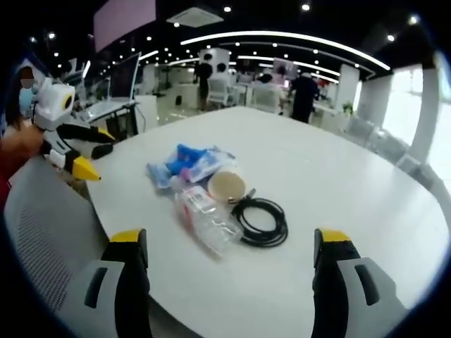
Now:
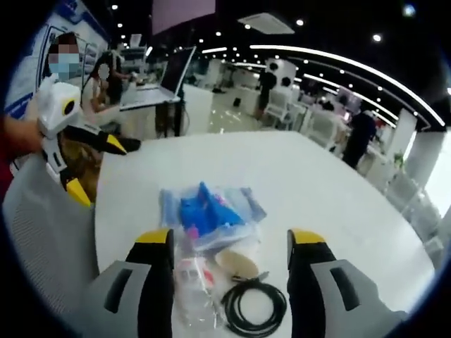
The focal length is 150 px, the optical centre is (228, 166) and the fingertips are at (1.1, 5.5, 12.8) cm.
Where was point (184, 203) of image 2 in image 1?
[169, 165]
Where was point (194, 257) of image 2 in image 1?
[194, 186]
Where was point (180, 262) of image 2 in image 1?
[184, 193]
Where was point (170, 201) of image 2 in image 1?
[157, 170]
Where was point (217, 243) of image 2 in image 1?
[207, 172]
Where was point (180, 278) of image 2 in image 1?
[189, 204]
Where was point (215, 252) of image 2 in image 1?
[208, 180]
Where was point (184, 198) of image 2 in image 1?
[168, 163]
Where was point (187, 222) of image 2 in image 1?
[177, 171]
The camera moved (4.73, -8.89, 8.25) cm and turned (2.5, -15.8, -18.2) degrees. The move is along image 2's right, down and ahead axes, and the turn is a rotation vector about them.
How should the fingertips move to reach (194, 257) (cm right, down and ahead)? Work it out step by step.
Match in image 1: (194, 186)
Lens distortion: too large to triangulate
Depth ≈ 17.7 cm
Right of the camera ≈ -4.7 cm
Down from the camera ≈ 12.7 cm
From the fingertips = (right, down, depth) - fingertips = (-4.7, 12.7, 17.7) - (1.1, 5.5, 12.8) = (-5.8, 7.2, 4.9) cm
If I closed now, would that point be between the fingertips? no
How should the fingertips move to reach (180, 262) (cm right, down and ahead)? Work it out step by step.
Match in image 1: (184, 193)
Lens distortion: too large to triangulate
Depth ≈ 16.6 cm
Right of the camera ≈ -6.5 cm
Down from the camera ≈ 13.2 cm
From the fingertips = (right, down, depth) - fingertips = (-6.5, 13.2, 16.6) - (1.1, 5.5, 12.8) = (-7.6, 7.7, 3.8) cm
If I closed now, would that point be between the fingertips? no
